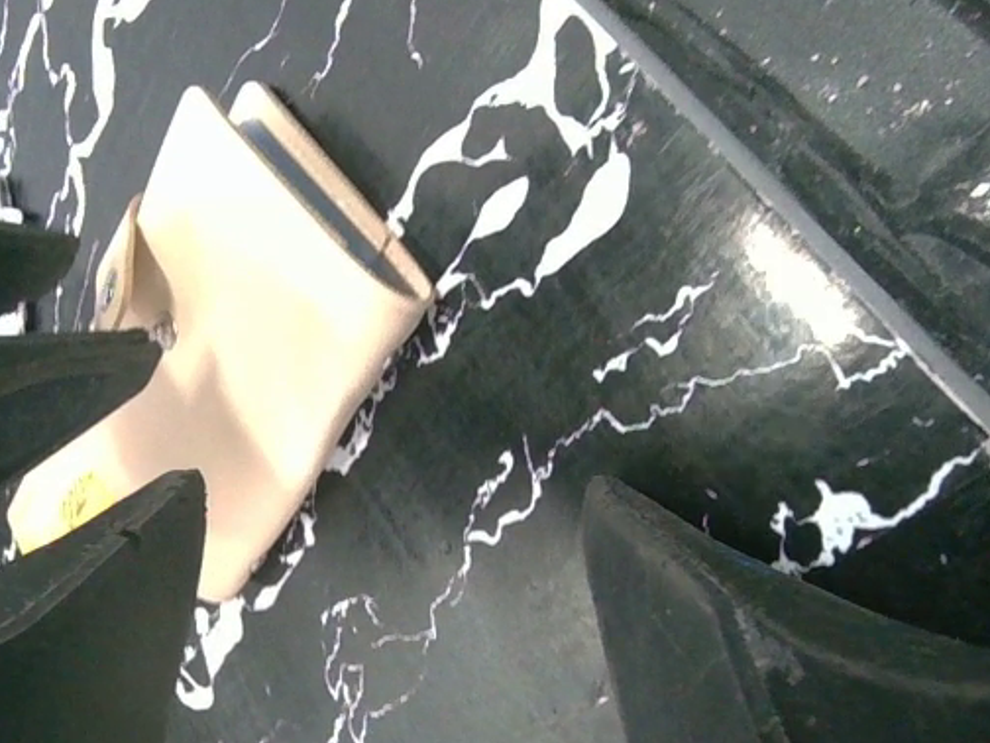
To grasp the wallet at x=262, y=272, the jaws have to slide left.
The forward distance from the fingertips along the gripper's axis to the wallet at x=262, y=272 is 0.054 m.
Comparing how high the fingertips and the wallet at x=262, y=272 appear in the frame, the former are lower.
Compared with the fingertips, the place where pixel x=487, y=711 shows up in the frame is lower.
